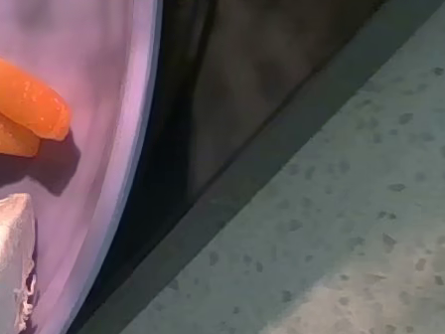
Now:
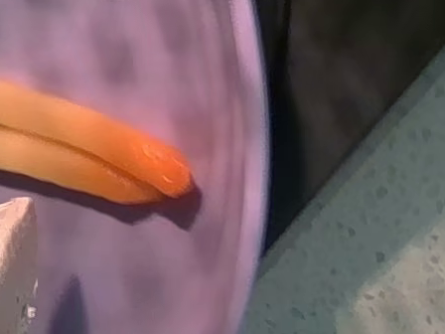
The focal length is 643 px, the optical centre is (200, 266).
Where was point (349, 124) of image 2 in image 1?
[271, 92]
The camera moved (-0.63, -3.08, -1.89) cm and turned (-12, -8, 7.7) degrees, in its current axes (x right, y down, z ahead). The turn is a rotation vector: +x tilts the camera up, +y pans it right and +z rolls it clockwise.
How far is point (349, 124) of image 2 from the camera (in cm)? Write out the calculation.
Same point in image 1: (271, 92)
Lens distortion: small
Without the rotation = (271, 92) rotated by (12, 8, -7.7) degrees = (338, -86)
Disparity in y = -86 − 124 = -210 px
Pixels from centre = -86 − 266 = -352 px
Depth = (focal length × move down − pixels from centre × move ahead) ÷ disparity = (643 × (-3.08) − (-352) × (-1.89)) ÷ (-210) = (-1980.44 − 665.28) ÷ (-210) = -2645.72 ÷ (-210) = 12.6 cm
